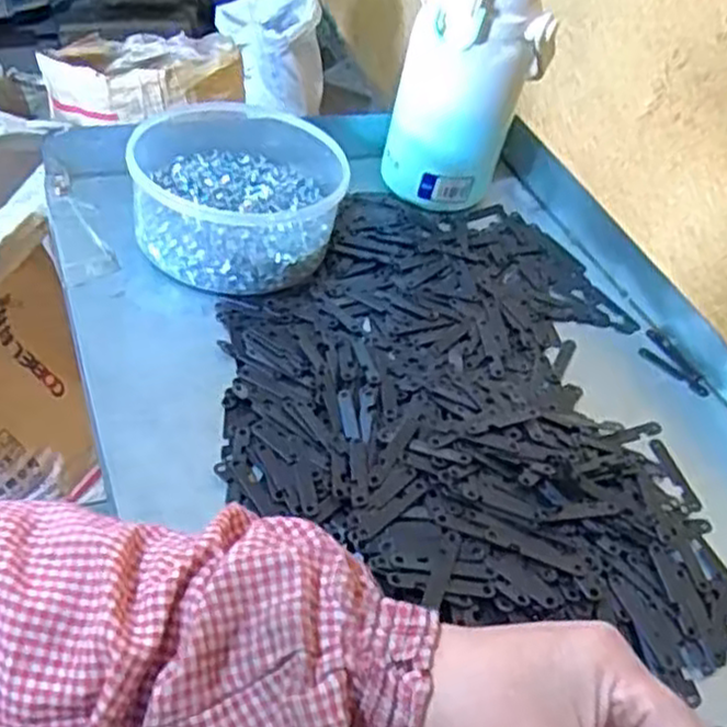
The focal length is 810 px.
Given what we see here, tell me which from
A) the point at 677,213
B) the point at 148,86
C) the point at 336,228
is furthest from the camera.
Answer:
the point at 677,213

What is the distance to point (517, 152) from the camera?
0.739m

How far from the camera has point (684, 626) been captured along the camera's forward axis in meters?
0.421

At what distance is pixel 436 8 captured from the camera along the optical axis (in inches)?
23.07

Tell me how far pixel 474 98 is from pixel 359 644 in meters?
0.444

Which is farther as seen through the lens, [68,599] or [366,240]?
[366,240]

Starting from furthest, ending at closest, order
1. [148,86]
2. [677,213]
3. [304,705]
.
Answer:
[677,213]
[148,86]
[304,705]

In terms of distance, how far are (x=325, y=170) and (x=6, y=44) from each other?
2.219 metres

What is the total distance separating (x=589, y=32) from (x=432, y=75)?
51.19 inches

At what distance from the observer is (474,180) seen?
66.6cm

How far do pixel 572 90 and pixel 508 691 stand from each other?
1709mm

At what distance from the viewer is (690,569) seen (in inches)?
17.59

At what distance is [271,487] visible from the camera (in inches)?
17.00

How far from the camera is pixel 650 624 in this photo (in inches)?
16.32

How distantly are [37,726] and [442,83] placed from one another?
0.501 meters

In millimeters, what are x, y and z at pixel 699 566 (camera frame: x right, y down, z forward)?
(180, 110, 452)

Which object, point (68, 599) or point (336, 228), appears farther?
point (336, 228)

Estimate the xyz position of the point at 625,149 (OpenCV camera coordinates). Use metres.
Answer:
(0.511, -0.419, 1.687)

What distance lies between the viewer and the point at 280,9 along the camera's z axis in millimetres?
2229

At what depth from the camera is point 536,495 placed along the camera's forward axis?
0.441 m

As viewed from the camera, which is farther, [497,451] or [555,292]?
[555,292]

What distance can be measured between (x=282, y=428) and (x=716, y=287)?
1.261 meters

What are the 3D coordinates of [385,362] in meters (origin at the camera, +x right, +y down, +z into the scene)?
(0.013, 0.000, 0.516)
